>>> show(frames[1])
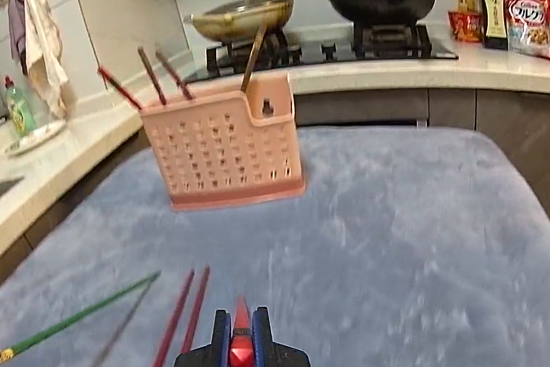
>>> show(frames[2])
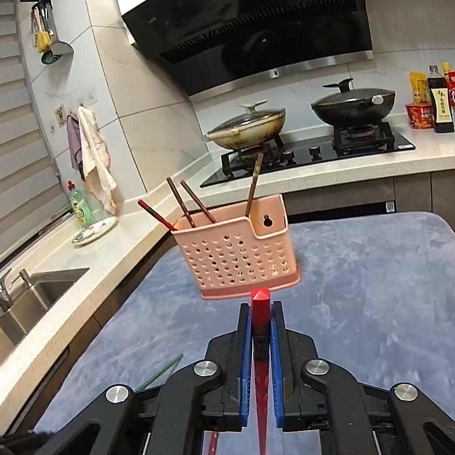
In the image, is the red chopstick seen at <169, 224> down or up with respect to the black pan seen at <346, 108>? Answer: down
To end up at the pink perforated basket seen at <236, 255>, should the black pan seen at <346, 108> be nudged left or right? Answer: left
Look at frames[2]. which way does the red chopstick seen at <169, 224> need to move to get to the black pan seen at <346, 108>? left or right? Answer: right
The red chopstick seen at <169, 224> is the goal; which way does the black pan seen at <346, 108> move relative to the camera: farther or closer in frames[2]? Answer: closer
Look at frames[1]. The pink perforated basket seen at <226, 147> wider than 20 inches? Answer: No.
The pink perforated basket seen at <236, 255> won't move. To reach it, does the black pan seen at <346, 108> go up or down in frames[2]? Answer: down
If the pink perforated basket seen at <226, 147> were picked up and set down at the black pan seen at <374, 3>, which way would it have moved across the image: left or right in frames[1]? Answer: right
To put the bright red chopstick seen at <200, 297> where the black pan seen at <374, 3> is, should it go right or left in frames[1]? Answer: right
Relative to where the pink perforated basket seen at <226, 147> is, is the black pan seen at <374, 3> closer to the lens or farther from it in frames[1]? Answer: farther
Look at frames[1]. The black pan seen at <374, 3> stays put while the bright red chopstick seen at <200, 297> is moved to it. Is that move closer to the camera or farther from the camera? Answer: farther
